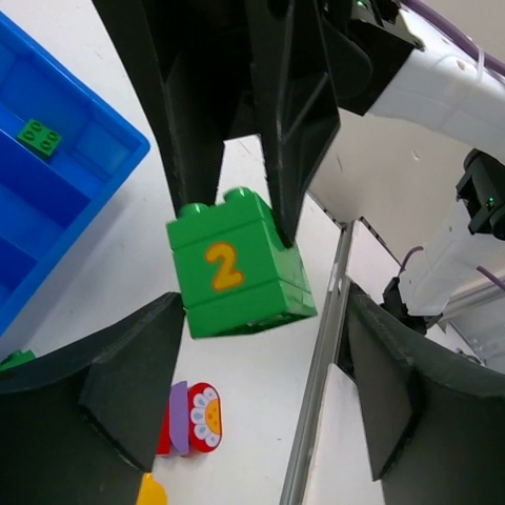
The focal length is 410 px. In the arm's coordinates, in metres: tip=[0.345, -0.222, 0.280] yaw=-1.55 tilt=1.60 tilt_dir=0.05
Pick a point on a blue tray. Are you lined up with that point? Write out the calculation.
Blue tray: at (20, 207)
Spot straight below the gripper: (263, 302)
Gap right in the picture ≈ -0.079 m
Gap up in the picture ≈ 0.195 m
Picture right, in the arm's axes = (cos(yaw), sin(yaw)) = (cos(-1.55), sin(-1.55)) = (0.021, -1.000)
Picture up, in the arm's axes = (-sin(yaw), cos(yaw)) = (1.000, 0.021)
Move = gap right × picture right + gap up × picture up = -0.079 × (0.021, -1.000) + 0.195 × (1.000, 0.021) = (0.193, 0.083) m
New position = tip + move = (0.345, -0.222) + (0.193, 0.083) = (0.538, -0.139) m
Distance to move = √(0.193² + 0.083²) = 0.210 m
Lined up (within 0.02 m)? 0.210 ≥ 0.02, so no
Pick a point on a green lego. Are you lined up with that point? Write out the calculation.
Green lego: at (41, 141)
Spot straight below the gripper: (263, 302)
Gap right in the picture ≈ -0.095 m
Gap up in the picture ≈ 0.263 m
Picture right, in the arm's axes = (cos(yaw), sin(yaw)) = (cos(-1.55), sin(-1.55)) = (0.021, -1.000)
Picture up, in the arm's axes = (-sin(yaw), cos(yaw)) = (1.000, 0.021)
Move = gap right × picture right + gap up × picture up = -0.095 × (0.021, -1.000) + 0.263 × (1.000, 0.021) = (0.261, 0.101) m
New position = tip + move = (0.345, -0.222) + (0.261, 0.101) = (0.606, -0.121) m
Distance to move = √(0.261² + 0.101²) = 0.280 m
Lined up (within 0.02 m)? 0.280 ≥ 0.02, so no
